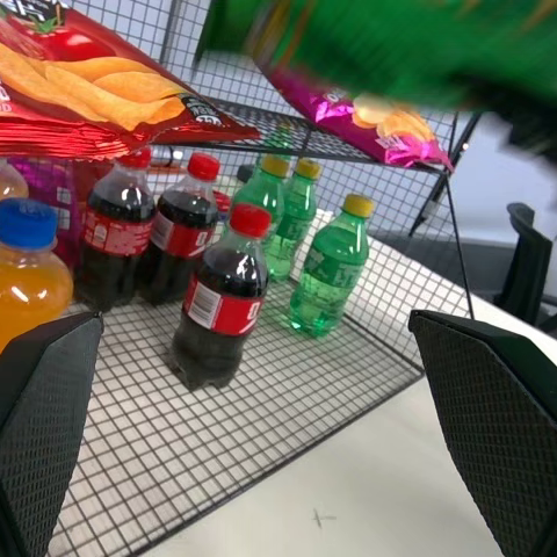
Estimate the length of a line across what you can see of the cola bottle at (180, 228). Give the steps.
Actual size ≈ 15.2 cm
Endpoints: (151, 302), (209, 157)
Apparent size = √((209 − 151)² + (302 − 157)²) = 156 px
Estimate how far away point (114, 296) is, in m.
0.409
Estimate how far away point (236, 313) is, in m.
0.336
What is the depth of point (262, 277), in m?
0.341
